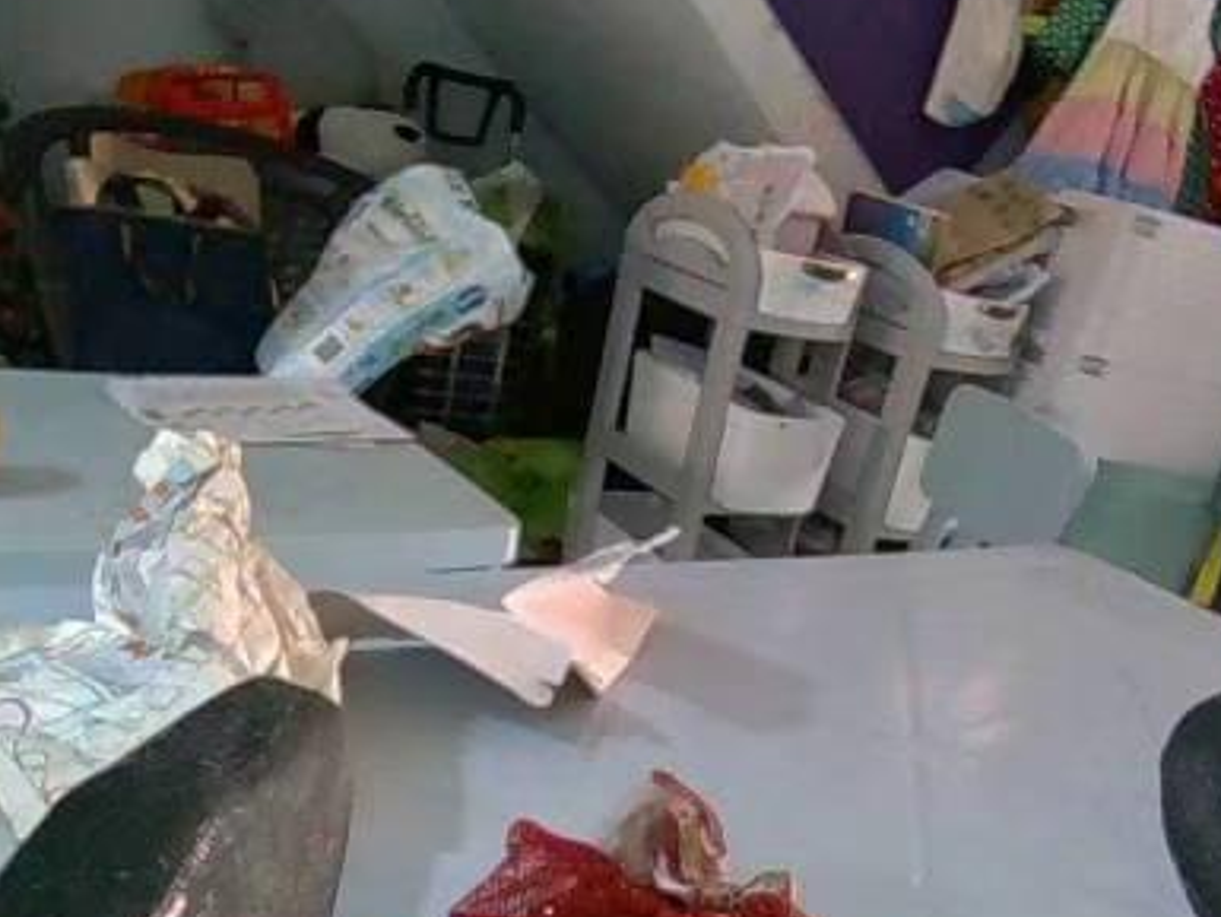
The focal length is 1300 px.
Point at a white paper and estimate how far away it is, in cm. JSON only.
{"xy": [248, 407], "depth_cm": 145.1}
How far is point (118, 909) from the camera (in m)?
0.066
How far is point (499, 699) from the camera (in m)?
0.421
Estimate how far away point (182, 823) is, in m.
0.074
